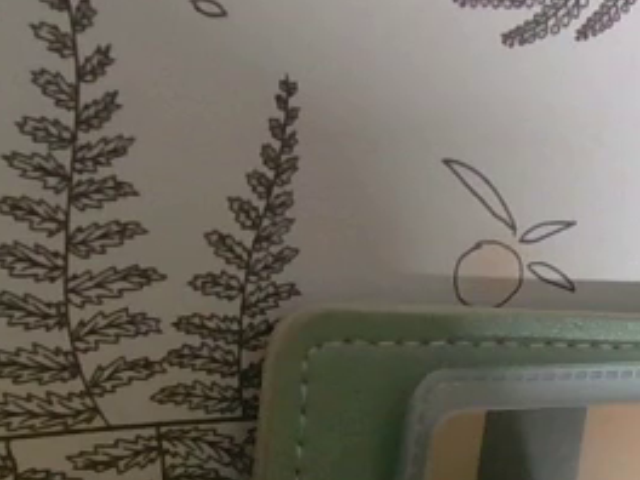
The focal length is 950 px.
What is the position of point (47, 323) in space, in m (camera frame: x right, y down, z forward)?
(-0.024, 0.007, 0.086)

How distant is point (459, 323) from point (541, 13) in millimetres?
34

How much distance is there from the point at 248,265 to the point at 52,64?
26mm

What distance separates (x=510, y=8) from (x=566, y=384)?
0.131 ft

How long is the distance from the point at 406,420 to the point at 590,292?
0.029 m

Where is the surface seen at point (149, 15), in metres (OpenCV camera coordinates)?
(-0.015, -0.020, 0.085)

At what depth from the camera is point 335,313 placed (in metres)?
0.092

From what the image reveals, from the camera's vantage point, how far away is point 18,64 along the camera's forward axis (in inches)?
3.21

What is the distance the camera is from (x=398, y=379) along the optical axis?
9.3 centimetres

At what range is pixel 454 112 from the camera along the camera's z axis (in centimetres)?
9.7

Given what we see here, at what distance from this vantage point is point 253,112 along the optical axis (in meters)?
0.090

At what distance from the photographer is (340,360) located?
91 millimetres

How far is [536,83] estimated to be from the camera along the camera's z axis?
0.329 ft

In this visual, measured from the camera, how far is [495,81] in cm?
9.8

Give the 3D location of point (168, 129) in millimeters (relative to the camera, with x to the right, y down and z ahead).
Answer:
(-14, -10, 87)

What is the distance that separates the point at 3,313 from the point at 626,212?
68 millimetres

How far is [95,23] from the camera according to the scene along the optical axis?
0.273 feet
